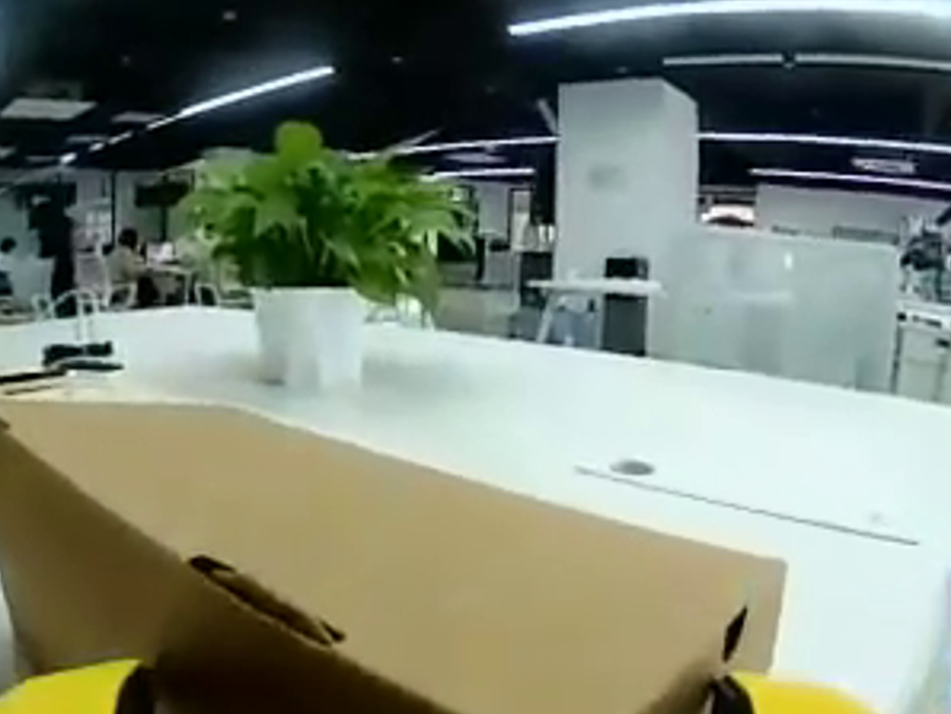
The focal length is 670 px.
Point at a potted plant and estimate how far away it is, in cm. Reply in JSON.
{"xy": [327, 227], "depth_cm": 77.4}
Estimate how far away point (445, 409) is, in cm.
75.0
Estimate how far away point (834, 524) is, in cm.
41.8
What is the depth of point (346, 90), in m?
5.21
